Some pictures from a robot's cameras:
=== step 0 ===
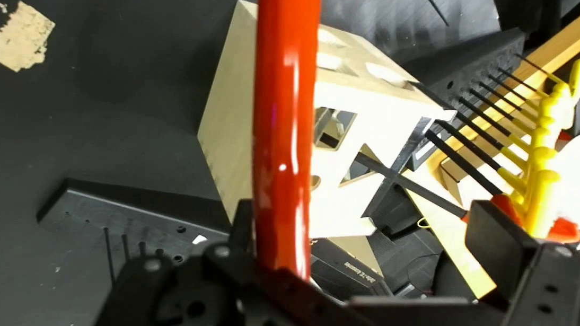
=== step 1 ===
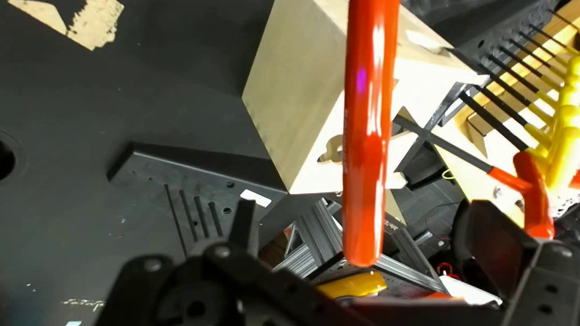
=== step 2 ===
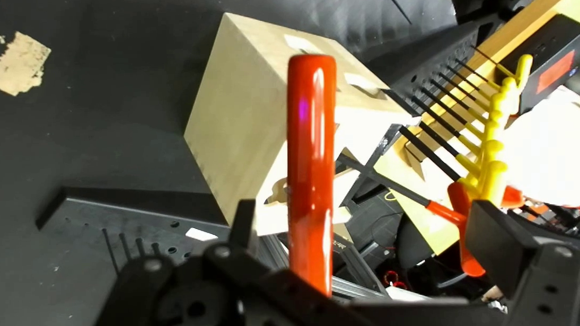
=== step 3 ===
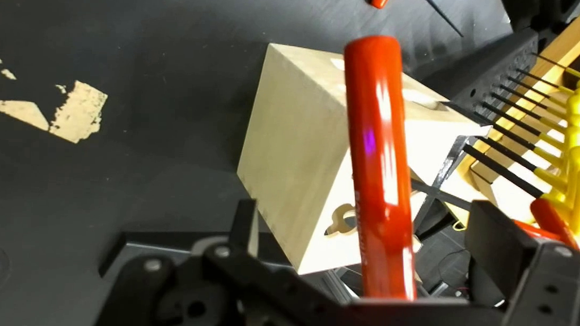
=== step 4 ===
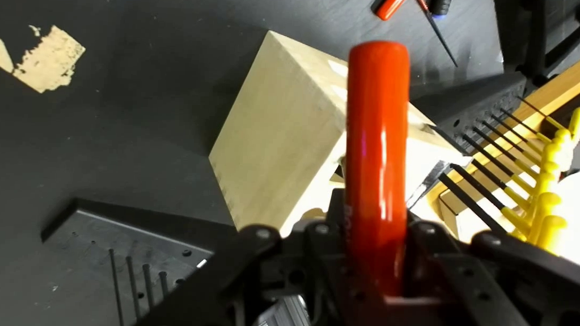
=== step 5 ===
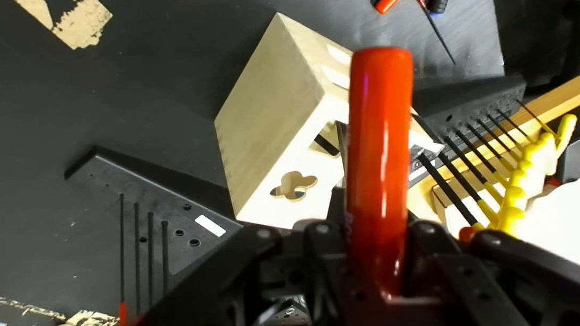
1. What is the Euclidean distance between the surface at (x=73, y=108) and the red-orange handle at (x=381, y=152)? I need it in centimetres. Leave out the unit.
36
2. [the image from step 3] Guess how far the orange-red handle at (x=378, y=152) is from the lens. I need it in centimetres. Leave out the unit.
13
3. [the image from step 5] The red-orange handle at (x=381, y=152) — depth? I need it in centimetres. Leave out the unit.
12
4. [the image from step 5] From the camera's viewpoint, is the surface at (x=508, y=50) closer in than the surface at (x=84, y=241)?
no
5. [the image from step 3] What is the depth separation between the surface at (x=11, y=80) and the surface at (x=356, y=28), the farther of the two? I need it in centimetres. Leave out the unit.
10
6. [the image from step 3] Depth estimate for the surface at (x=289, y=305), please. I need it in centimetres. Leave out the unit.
8
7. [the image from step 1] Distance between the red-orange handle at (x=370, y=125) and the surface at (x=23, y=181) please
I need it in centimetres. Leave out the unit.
40
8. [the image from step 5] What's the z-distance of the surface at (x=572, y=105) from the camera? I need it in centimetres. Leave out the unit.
55
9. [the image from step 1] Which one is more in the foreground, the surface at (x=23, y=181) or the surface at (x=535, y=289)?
surface at (x=535, y=289)
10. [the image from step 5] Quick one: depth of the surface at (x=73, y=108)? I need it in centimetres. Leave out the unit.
38
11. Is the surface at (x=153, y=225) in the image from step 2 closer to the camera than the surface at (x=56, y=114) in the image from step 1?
no
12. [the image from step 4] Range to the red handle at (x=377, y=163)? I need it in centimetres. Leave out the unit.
12
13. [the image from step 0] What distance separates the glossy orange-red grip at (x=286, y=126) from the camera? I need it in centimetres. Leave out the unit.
11
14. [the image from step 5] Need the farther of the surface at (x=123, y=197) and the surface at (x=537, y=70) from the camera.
surface at (x=537, y=70)
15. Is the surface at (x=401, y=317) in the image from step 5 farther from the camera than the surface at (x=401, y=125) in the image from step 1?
no
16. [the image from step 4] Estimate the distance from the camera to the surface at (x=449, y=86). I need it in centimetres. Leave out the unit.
47
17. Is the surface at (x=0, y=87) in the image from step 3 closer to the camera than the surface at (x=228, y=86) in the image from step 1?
yes
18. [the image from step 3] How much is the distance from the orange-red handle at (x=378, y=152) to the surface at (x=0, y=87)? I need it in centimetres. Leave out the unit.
28
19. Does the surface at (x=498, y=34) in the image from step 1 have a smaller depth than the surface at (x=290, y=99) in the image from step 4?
no
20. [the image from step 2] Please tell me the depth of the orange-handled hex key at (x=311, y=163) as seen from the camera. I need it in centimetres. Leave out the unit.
15
